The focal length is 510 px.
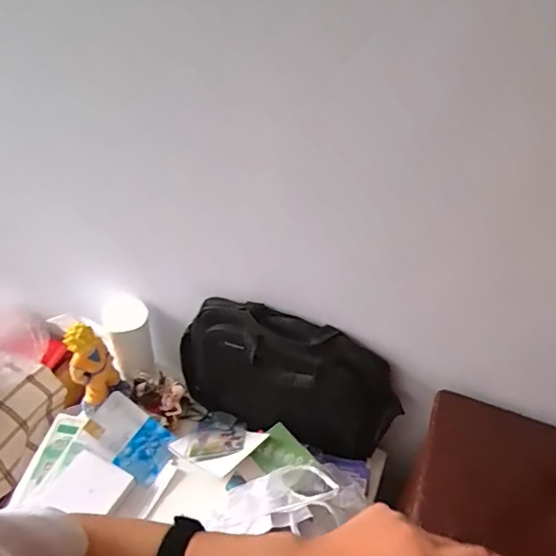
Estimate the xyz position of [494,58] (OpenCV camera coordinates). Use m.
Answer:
(0.283, -0.285, 0.676)

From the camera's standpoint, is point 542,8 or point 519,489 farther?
point 519,489

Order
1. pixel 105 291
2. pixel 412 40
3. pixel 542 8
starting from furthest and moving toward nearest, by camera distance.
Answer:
1. pixel 105 291
2. pixel 412 40
3. pixel 542 8

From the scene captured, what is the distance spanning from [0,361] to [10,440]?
17.2cm

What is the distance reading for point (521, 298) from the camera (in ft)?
2.895

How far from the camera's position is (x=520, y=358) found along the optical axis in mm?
905

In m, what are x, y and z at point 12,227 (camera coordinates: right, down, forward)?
(-0.676, -0.127, 1.340)

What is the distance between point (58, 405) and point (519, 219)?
3.483ft

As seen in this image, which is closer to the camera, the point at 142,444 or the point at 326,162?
the point at 326,162

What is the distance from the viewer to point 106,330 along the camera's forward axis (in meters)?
0.982

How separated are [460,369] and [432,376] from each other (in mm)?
58

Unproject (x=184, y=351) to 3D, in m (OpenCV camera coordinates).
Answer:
(-0.184, 0.146, 1.015)

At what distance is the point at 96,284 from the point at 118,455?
718 millimetres

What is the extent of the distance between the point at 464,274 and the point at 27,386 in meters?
0.950

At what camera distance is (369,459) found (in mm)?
1019

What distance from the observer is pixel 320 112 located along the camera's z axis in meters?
0.828

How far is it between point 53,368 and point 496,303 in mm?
985

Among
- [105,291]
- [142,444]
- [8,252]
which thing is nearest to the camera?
[142,444]

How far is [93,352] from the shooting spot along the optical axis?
0.936 metres

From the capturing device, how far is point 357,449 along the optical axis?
40.17 inches

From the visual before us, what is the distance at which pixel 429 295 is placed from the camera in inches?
37.74

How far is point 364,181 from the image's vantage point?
910mm
